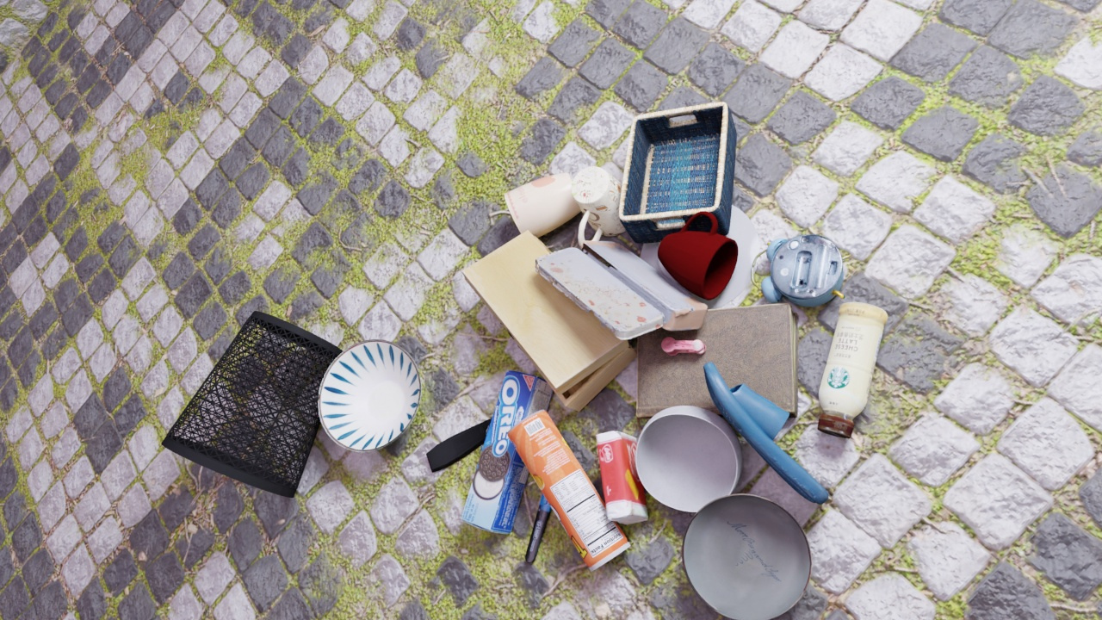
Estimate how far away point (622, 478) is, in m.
1.02
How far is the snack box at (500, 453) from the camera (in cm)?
113.5
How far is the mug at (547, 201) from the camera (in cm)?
123.2
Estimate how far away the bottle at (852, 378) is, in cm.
96.5
